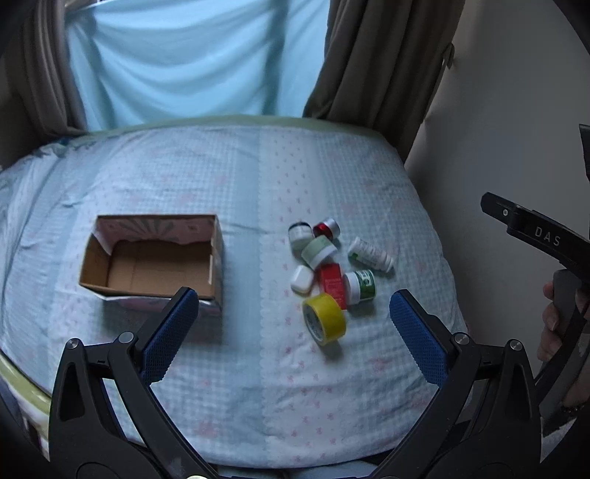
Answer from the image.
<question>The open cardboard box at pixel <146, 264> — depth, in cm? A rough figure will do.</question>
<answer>42</answer>
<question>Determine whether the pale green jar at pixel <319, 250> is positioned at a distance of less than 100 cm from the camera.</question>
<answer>yes</answer>
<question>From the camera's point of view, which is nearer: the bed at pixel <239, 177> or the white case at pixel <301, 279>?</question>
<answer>white case</answer>
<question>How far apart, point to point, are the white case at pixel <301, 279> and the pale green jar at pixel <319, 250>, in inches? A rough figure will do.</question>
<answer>3</answer>
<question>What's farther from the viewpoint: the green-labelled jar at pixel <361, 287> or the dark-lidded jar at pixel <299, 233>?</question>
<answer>dark-lidded jar</answer>
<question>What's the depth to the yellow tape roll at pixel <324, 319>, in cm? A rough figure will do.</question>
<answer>34</answer>
